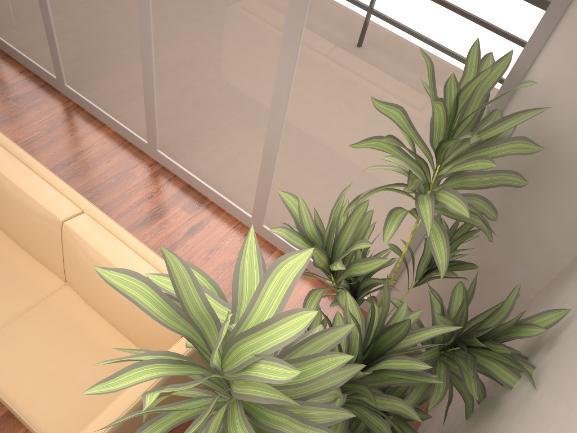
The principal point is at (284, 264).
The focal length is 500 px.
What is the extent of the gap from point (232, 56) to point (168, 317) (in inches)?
82.2

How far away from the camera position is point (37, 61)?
4.02 metres

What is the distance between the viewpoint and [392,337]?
154 centimetres

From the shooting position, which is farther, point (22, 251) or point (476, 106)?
point (22, 251)

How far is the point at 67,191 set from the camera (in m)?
2.50

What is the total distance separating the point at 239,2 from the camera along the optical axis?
2.45 m

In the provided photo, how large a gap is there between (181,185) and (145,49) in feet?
3.22

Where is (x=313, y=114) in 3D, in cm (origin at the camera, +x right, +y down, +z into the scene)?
(15, -79, 259)

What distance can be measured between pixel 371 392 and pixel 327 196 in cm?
158

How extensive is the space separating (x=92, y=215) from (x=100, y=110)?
1789 millimetres

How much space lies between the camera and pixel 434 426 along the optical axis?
255 cm

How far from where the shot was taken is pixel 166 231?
3.45m

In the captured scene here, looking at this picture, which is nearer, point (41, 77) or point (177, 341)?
point (177, 341)

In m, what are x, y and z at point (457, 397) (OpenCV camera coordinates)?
(0.87, 0.67, 2.50)

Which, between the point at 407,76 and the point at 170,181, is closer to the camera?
the point at 407,76

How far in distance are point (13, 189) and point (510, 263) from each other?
2.44 m

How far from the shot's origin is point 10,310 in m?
2.50

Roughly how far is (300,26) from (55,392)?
2.03 m

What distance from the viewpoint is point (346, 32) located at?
2.19 m

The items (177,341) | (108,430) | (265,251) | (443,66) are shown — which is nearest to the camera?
(108,430)

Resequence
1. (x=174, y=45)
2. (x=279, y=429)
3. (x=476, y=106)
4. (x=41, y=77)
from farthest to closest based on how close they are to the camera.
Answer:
(x=41, y=77)
(x=174, y=45)
(x=476, y=106)
(x=279, y=429)

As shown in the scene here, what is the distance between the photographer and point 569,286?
194 cm

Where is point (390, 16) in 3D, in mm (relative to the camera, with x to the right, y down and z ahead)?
(433, -1014, 2032)
